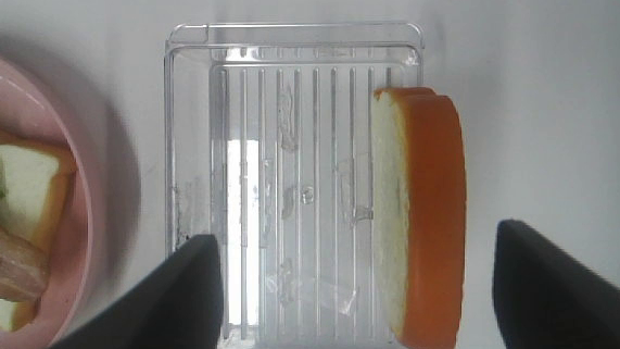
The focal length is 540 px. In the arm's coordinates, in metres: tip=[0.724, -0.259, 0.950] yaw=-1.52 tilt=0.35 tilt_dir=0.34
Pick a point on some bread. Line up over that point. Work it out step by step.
Bread: at (416, 127)
Spot straight below the gripper: (375, 169)
Offset right in the picture ≈ 0.018 m
Offset up in the picture ≈ 0.029 m
Picture right, in the arm's axes = (cos(yaw), sin(yaw)) = (cos(-1.52), sin(-1.52)) = (0.051, -0.999)
Picture up, in the arm's axes = (-sin(yaw), cos(yaw)) = (0.999, 0.051)
Move = offset right · picture right + offset up · picture up = 0.018 · (0.051, -0.999) + 0.029 · (0.999, 0.051) = (0.030, -0.017) m
Goal = tip + move = (0.724, -0.259) + (0.030, -0.017) = (0.754, -0.276) m
Length of the move = √(0.030² + (-0.017)²) = 0.034 m
Lined up to begin with (within 0.02 m)? 0.034 ≥ 0.02, so no
